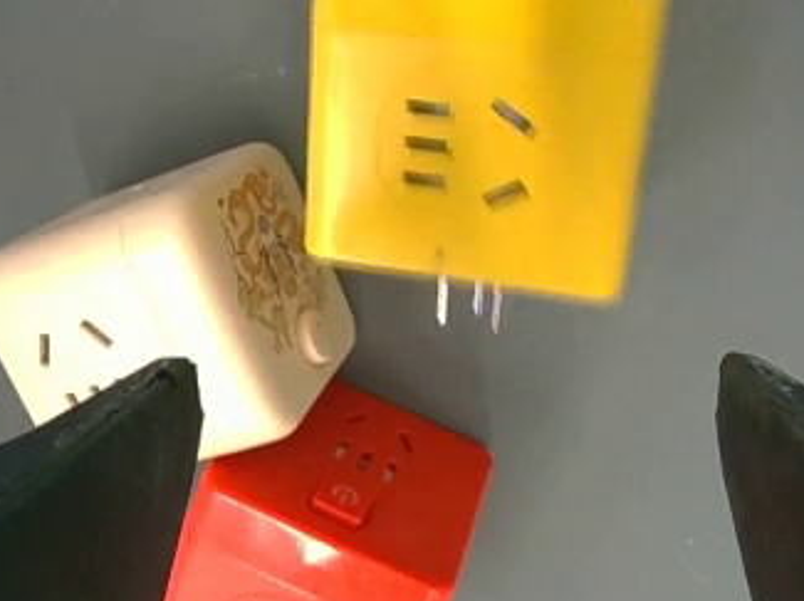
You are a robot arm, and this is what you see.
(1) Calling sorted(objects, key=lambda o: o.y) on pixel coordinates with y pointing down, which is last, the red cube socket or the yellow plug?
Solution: The red cube socket
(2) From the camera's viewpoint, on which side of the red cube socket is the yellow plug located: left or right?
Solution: Right
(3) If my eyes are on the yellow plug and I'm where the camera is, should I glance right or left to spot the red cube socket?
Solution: Left
